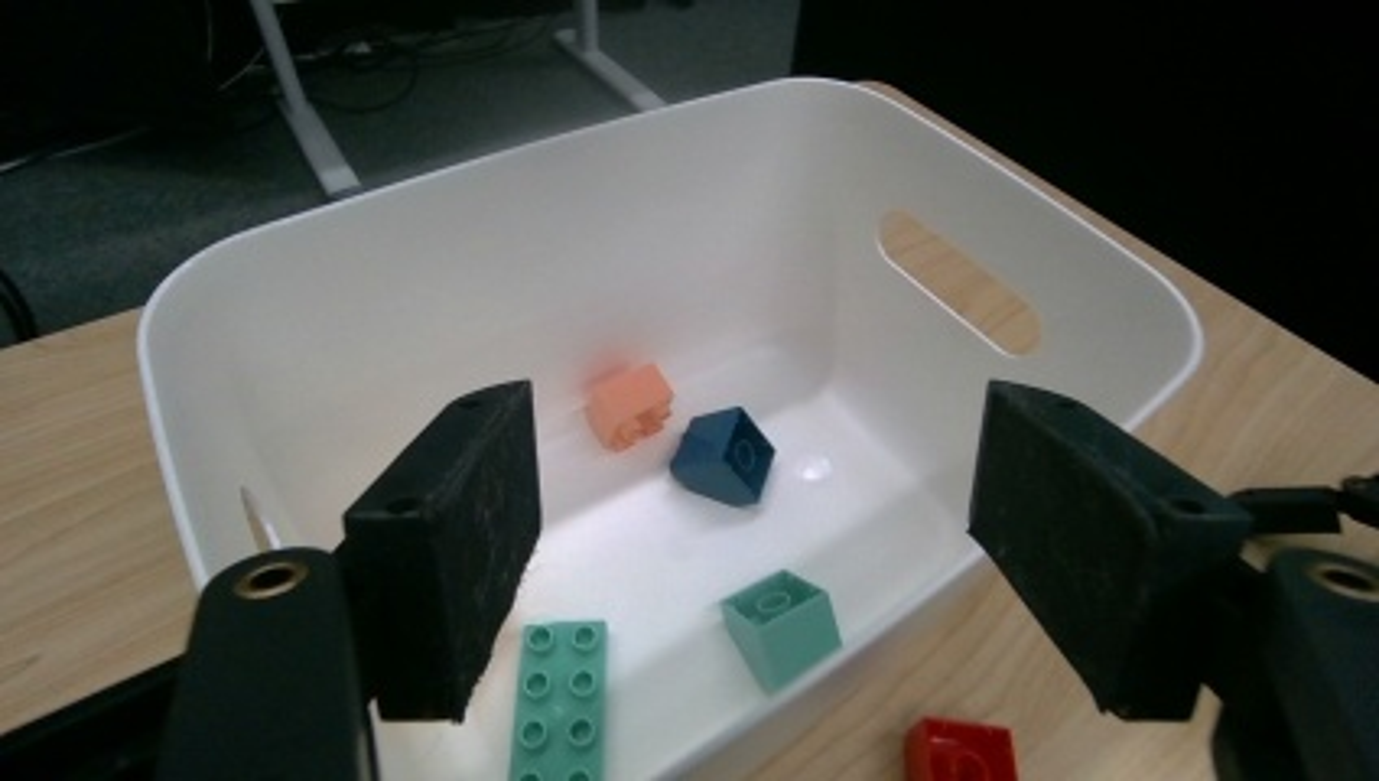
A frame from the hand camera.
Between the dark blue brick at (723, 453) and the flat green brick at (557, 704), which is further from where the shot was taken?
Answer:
the dark blue brick
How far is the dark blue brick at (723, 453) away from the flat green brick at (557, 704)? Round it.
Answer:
approximately 5 inches
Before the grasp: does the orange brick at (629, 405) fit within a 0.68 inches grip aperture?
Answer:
nope
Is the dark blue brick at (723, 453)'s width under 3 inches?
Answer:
yep
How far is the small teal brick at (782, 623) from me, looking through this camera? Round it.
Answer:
approximately 10 inches
